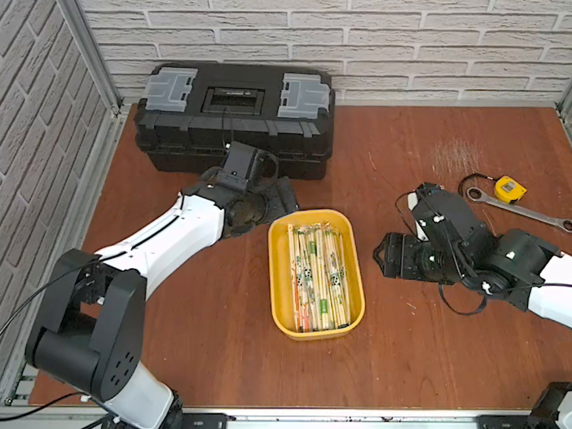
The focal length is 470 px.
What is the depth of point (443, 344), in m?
0.860
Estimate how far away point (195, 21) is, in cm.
108.6
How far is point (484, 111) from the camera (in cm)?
122.0
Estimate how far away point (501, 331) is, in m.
0.874
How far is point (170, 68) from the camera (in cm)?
105.1
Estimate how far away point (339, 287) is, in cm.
88.8
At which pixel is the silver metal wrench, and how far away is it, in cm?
(476, 193), 105.3 cm
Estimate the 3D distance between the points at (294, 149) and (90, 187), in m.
0.515
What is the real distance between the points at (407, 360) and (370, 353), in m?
0.067
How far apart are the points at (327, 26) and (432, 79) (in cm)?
31.1
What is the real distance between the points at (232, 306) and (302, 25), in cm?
62.9
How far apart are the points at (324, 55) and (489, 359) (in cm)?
74.1
